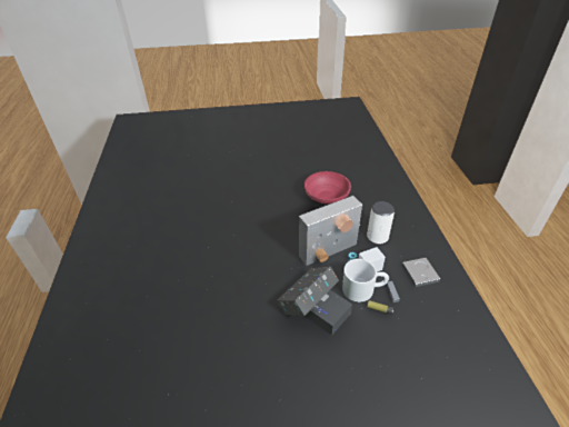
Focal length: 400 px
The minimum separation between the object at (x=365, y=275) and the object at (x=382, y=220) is 0.15 m.
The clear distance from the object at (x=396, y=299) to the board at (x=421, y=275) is 0.06 m.
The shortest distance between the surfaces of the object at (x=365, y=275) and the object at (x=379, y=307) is 0.01 m.
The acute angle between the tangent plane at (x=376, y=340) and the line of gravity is 90°.
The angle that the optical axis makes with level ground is 42°.
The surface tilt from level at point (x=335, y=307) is 0°.
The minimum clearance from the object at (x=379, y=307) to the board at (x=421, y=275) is 0.11 m.
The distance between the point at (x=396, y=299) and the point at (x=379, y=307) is 0.06 m.
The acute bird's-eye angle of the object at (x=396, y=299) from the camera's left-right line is 83°.
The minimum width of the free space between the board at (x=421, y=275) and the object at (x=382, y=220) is 0.10 m.
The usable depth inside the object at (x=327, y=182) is 0.05 m.
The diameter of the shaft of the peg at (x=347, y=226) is 0.04 m.
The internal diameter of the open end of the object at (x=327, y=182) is 0.15 m.
